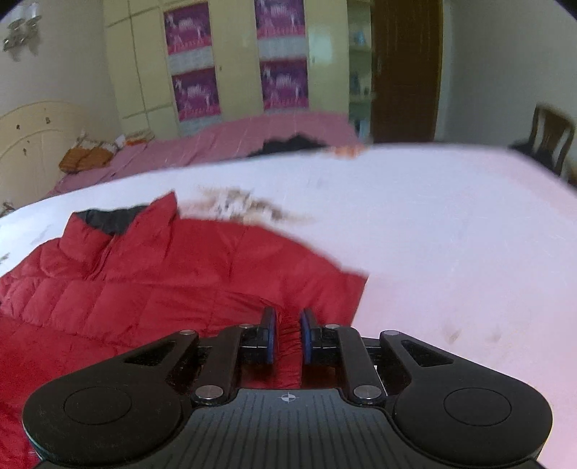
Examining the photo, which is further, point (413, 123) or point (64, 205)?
point (413, 123)

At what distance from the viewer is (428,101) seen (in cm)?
227.4

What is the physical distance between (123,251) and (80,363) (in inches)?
5.68

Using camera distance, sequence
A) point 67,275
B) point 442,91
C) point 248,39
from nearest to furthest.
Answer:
point 67,275 < point 248,39 < point 442,91

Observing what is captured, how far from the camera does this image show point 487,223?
0.963 feet

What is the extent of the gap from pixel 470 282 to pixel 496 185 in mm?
286

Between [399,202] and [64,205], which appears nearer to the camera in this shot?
[399,202]

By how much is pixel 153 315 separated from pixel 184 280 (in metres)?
0.045

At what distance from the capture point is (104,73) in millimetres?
1464

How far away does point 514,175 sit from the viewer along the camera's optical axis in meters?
0.405

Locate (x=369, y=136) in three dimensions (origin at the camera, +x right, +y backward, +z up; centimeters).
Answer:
(84.1, -253.2, 118.0)

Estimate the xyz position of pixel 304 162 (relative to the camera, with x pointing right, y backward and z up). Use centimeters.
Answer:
(2.8, -45.6, 15.5)

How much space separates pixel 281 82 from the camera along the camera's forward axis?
1.864 metres

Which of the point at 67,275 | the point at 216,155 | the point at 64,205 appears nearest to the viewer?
the point at 67,275

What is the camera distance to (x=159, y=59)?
1599mm

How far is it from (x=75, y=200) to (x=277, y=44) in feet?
6.421

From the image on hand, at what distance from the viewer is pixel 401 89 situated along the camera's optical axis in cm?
220.4

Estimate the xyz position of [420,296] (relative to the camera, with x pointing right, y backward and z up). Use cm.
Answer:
(11.9, -22.0, -4.1)

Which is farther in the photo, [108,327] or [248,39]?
[248,39]

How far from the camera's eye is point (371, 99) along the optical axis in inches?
86.14

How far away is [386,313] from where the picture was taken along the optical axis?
21.2 centimetres

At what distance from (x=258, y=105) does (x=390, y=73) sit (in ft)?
4.524

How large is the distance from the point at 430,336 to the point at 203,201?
1.099ft
